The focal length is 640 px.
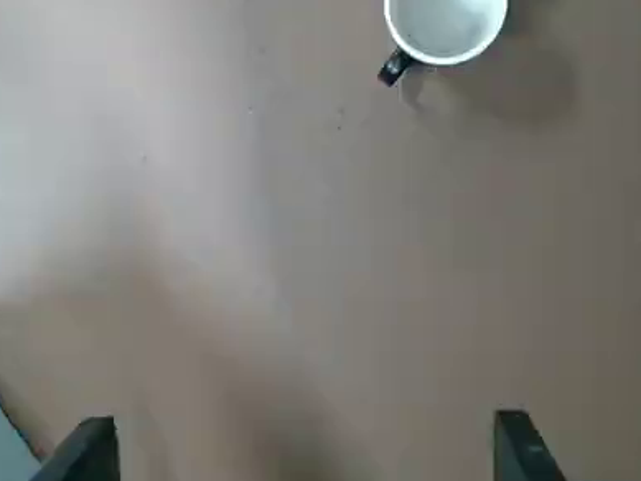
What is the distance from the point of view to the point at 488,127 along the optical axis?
0.579m

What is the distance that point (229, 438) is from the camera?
0.688 metres

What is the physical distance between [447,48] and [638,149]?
7.90 inches

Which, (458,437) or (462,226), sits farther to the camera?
(458,437)

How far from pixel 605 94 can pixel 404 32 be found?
193mm

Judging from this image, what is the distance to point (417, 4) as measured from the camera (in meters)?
0.549

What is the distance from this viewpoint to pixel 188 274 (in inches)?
25.46

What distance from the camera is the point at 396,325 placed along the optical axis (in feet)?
2.090

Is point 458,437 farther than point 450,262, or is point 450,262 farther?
point 458,437

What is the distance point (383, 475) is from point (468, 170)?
331 mm

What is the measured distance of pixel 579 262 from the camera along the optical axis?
60.1 cm

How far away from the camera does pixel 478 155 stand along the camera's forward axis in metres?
0.586

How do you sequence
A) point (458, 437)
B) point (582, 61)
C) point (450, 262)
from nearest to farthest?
point (582, 61) < point (450, 262) < point (458, 437)

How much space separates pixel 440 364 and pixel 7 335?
450mm

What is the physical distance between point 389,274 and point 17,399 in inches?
16.58

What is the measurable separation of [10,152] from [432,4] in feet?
1.416

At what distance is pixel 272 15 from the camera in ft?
1.884

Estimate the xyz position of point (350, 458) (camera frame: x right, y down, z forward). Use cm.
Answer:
(3.2, 22.6, 67.9)

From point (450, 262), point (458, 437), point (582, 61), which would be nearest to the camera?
point (582, 61)

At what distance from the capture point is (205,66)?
59.3cm

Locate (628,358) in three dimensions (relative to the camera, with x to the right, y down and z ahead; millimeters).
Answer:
(302, 115, 618)

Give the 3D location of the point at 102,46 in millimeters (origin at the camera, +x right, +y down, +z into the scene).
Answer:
(-205, -183, 599)

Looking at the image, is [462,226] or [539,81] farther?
[462,226]
